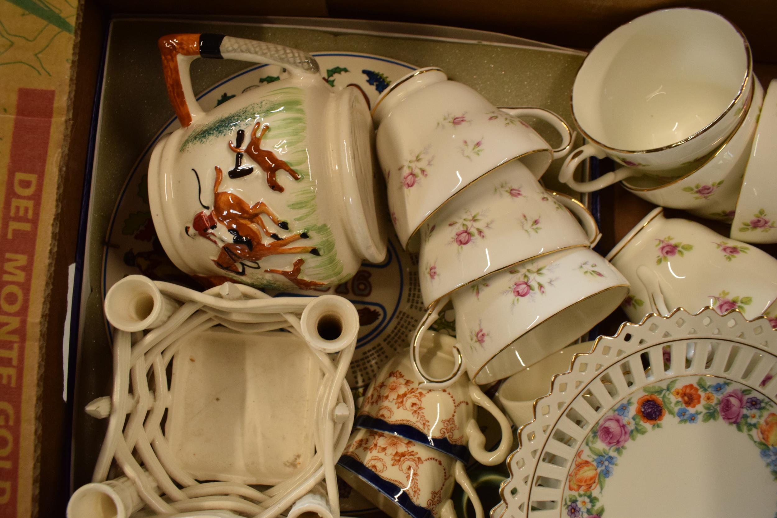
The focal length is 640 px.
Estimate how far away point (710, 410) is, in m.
0.285
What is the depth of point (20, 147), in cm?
27.3
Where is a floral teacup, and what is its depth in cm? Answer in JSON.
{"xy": [527, 313], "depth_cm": 28.4}
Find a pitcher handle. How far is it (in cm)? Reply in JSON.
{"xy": [218, 50], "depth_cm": 27.4}
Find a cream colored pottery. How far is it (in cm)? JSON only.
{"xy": [265, 174], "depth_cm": 26.7}
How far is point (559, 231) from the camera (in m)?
0.291
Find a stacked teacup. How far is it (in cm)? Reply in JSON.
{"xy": [670, 111], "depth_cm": 36.2}
